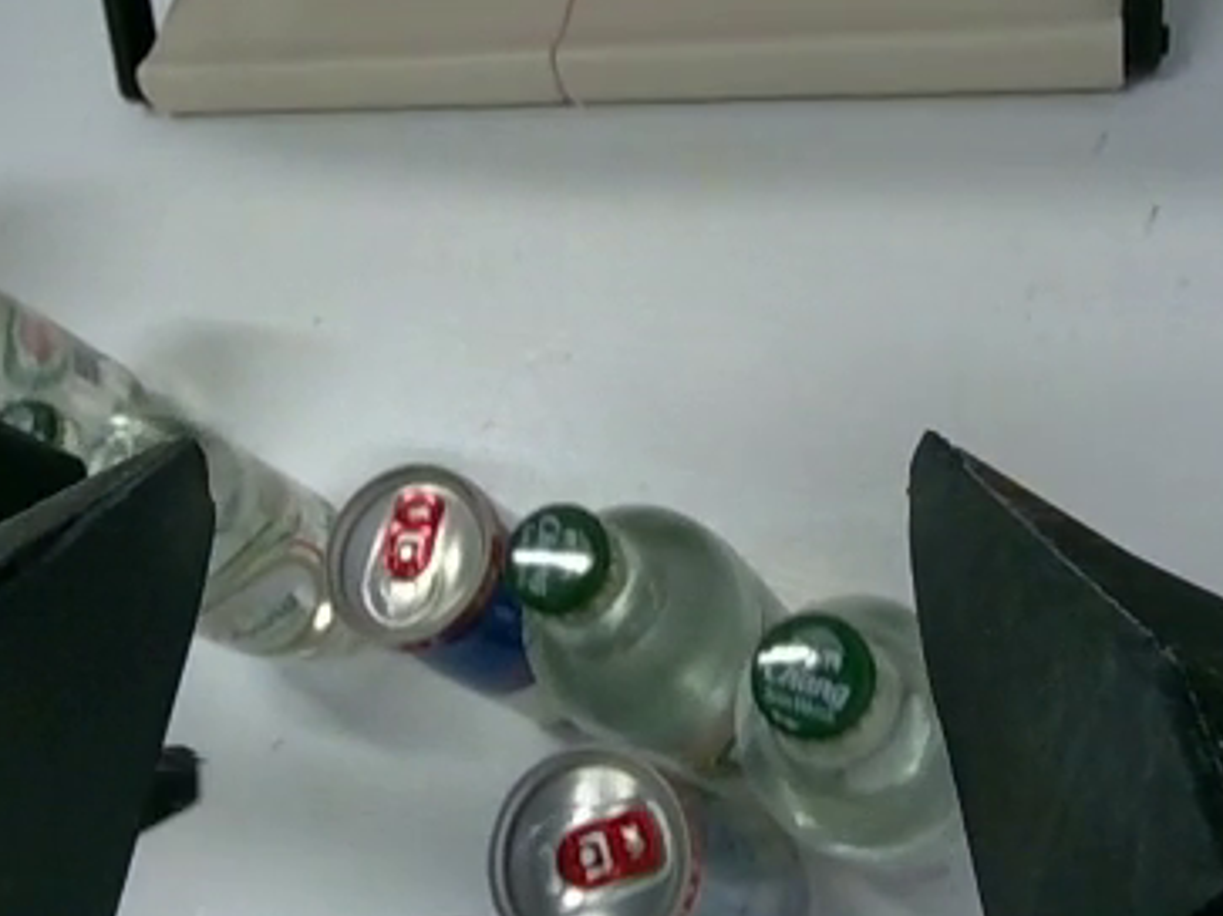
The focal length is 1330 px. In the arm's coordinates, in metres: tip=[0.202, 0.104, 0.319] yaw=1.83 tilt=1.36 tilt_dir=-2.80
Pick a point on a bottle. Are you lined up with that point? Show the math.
Bottle: pixel (645, 614)
Spot straight below the gripper: (834, 705)
Offset right in the image ≈ -0.048 m
Offset up in the image ≈ 0.028 m
Image right, in the arm's axes = (cos(yaw), sin(yaw)) = (cos(1.83), sin(1.83)) = (-0.256, 0.967)
Image up, in the arm's axes = (-sin(yaw), cos(yaw)) = (-0.967, -0.256)
Move = offset right * image right + offset up * image up = -0.048 * (-0.256, 0.967) + 0.028 * (-0.967, -0.256) = (-0.015, -0.054) m
New position = tip + move = (0.202, 0.104) + (-0.015, -0.054) = (0.187, 0.050) m
Distance to move = sqrt((-0.015)^2 + (-0.054)^2) = 0.056 m
Lined up (within 0.02 m)? 0.056 >= 0.02, so no
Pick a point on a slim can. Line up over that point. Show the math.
Slim can: pixel (628, 870)
Spot straight below the gripper: (834, 705)
Offset right in the image ≈ -0.058 m
Offset up in the image ≈ -0.028 m
Image right, in the arm's axes = (cos(yaw), sin(yaw)) = (cos(1.83), sin(1.83)) = (-0.256, 0.967)
Image up, in the arm's axes = (-sin(yaw), cos(yaw)) = (-0.967, -0.256)
Move = offset right * image right + offset up * image up = -0.058 * (-0.256, 0.967) + (-0.028) * (-0.967, -0.256) = (0.042, -0.049) m
New position = tip + move = (0.202, 0.104) + (0.042, -0.049) = (0.244, 0.055) m
Distance to move = sqrt(0.042^2 + (-0.049)^2) = 0.065 m
Lined up to begin with (within 0.02 m)? 0.065 >= 0.02, so no
